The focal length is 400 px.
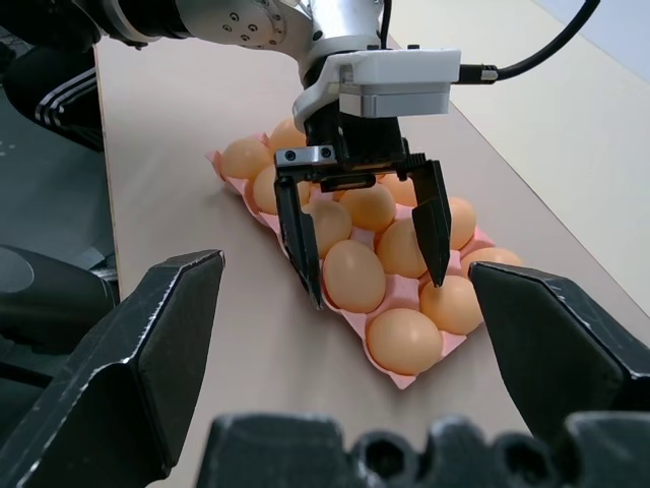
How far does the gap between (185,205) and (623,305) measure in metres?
0.347

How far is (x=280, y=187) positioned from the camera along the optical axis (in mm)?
225

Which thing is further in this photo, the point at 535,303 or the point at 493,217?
the point at 493,217

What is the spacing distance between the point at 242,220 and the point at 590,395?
0.270 m

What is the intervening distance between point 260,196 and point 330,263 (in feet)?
0.226

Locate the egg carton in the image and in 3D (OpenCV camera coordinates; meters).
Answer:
(402, 377), at (0.047, 0.077, 0.228)

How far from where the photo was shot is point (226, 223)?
30.5cm

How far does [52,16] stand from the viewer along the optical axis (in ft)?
0.806

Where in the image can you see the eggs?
(353, 275)

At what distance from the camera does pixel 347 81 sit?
0.175m

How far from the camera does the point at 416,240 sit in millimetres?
262

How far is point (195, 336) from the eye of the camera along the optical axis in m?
0.078

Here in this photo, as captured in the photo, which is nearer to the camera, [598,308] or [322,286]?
[598,308]

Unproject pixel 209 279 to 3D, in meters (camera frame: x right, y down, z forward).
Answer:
(-0.025, 0.008, 0.092)

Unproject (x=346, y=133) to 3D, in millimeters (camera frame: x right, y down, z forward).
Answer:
(15, -60, 218)

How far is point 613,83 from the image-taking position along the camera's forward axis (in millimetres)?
508

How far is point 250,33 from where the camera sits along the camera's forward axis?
25.1 centimetres

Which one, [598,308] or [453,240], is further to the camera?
[453,240]

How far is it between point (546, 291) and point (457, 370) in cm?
21.1
